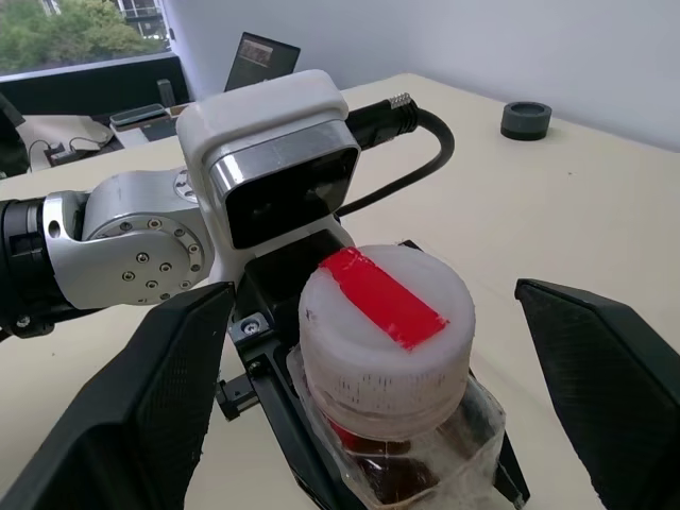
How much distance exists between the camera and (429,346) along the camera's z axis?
85mm

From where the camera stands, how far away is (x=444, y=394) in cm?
9.1

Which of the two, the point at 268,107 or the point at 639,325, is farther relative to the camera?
the point at 268,107

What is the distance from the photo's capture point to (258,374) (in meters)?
0.14

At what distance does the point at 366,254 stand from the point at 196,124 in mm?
56

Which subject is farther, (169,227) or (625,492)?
(169,227)

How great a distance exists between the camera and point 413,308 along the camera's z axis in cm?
9.2

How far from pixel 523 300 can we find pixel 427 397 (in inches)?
1.33

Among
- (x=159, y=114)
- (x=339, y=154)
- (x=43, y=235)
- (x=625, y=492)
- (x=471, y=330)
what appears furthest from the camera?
(x=159, y=114)

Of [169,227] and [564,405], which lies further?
[169,227]

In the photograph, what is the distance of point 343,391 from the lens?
9.0 cm

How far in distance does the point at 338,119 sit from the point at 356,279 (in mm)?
49

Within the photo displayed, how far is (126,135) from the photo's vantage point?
3.491ft

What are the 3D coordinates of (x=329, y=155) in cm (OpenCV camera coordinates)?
(-0.1, -2.8, 11.5)

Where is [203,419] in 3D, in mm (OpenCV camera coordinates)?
(-25, 30, 79)

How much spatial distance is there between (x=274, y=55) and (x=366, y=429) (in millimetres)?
1090

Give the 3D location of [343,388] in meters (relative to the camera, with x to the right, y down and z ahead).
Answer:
(0.002, 0.028, 0.089)

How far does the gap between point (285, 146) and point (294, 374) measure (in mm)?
68

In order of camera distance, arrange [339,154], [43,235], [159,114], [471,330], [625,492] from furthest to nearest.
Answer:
[159,114] > [43,235] > [339,154] > [471,330] > [625,492]

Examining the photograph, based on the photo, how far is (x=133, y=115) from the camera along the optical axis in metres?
1.11

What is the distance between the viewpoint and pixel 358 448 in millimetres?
101

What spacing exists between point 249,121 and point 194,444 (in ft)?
0.26

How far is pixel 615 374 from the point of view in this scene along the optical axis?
6.8 cm
